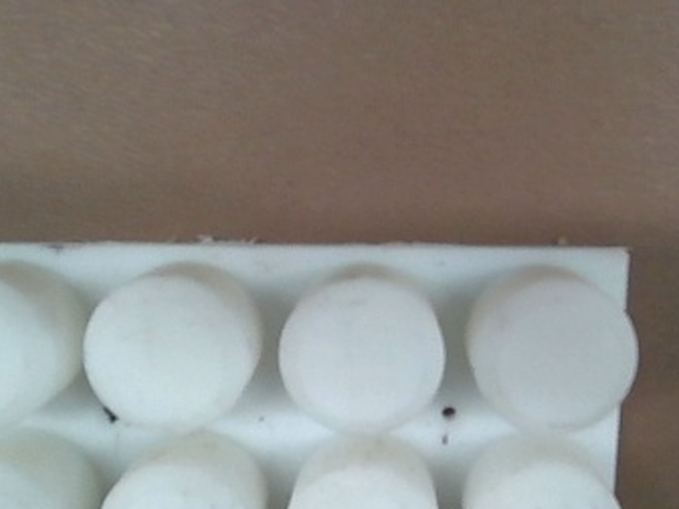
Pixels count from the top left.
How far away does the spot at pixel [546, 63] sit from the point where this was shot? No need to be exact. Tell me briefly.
I'd say 139 mm.

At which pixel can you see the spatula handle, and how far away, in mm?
The camera can't see the spatula handle from here.

